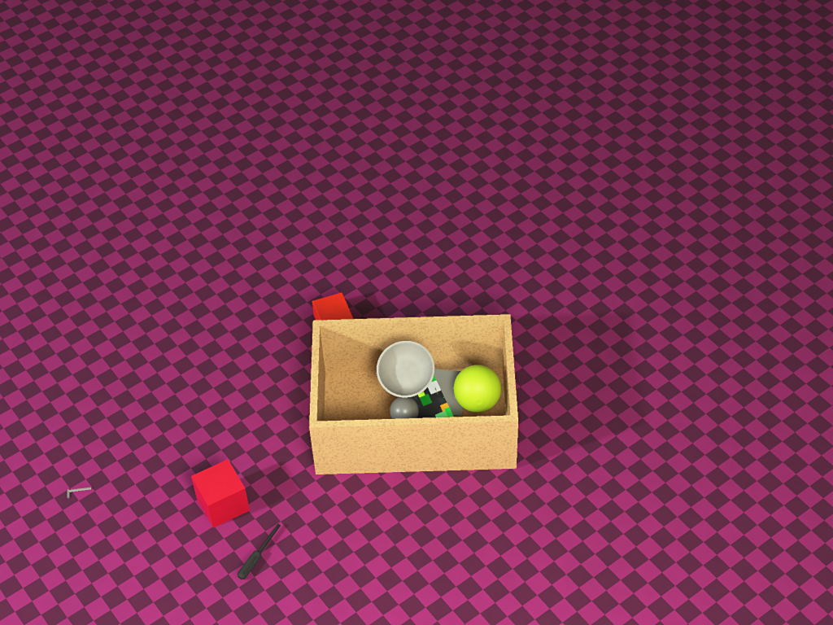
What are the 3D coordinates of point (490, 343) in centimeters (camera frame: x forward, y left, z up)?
(233.8, -11.4, -4.7)

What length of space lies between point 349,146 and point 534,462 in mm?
753

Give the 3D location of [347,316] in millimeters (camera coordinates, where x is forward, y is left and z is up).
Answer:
(2417, 110, -6)

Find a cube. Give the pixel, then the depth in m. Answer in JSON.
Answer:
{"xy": [220, 493], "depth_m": 2.180}

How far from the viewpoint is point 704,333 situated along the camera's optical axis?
7.948ft

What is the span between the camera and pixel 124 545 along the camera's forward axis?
7.208 ft

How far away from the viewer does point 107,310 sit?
8.162 feet

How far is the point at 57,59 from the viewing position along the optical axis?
2899 mm

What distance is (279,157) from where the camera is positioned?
270.9cm

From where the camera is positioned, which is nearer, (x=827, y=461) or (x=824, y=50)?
(x=827, y=461)

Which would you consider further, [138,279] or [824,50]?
[824,50]

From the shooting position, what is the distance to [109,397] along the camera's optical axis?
2.372 metres

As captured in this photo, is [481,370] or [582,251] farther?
[582,251]

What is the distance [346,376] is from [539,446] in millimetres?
327

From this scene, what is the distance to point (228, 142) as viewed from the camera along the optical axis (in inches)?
107.77

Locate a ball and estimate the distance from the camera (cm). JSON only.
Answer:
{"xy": [403, 408], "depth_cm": 222.9}

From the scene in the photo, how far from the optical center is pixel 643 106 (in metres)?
2.770

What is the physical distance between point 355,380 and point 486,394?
24.7 centimetres

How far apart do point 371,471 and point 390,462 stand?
1.43 inches
